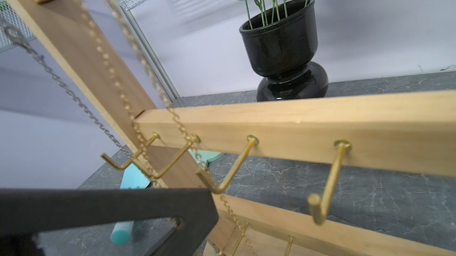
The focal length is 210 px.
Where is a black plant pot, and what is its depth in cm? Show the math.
Pixel: (281, 46)
Edge pixels: (249, 58), (317, 46)
Size in pixels = sqrt((317 - 249)**2 + (58 - 46)**2) = 69 px
Actual size ~ 7.7 cm
Distance from the camera = focal length * actual size / size in pixels = 210 * 7.7 / 69 = 23.4 cm
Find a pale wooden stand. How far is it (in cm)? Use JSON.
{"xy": [427, 133], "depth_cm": 6.2}
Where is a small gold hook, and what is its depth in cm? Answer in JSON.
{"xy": [156, 137], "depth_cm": 13.3}
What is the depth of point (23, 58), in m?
0.474
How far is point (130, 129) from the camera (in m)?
0.138
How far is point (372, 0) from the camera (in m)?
0.362
